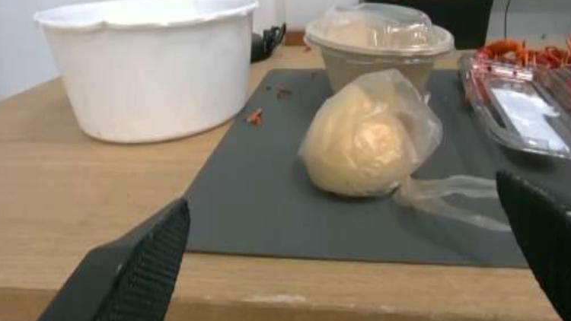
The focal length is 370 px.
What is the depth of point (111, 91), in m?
0.34
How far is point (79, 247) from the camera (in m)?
0.25
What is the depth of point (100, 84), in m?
0.34
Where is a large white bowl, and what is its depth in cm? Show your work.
Position in the image: (154, 68)
Endpoints: (61, 75), (249, 63)
Size in pixels = sqrt((249 - 61)**2 + (75 - 63)**2) = 188 px
Real size ~ 18.4 cm
Depth = focal length * real size / size in pixels = 370 * 18.4 / 188 = 36.2 cm
